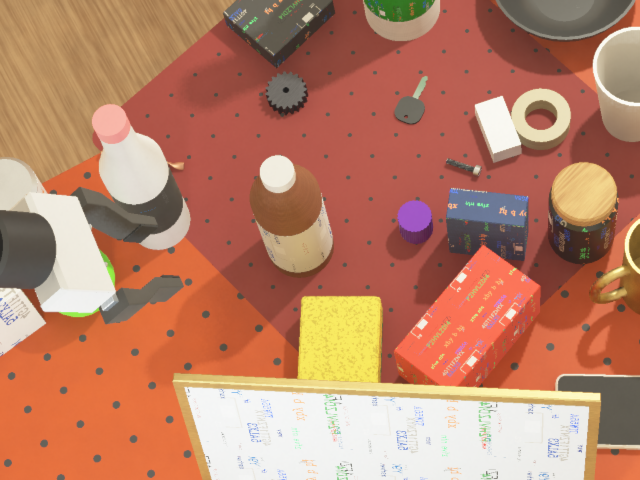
What is the depth value of the mug at [625, 273] (feet)? around 5.2 ft
What is the distance between the block at [498, 129] and the jar at [582, 213], measured point to point (feet)? around 0.6 ft
depth of the surface at [298, 198]
Answer in feet. around 5.2 ft
How much distance separates the camera from the block at [498, 129] (feet)? around 5.7 ft
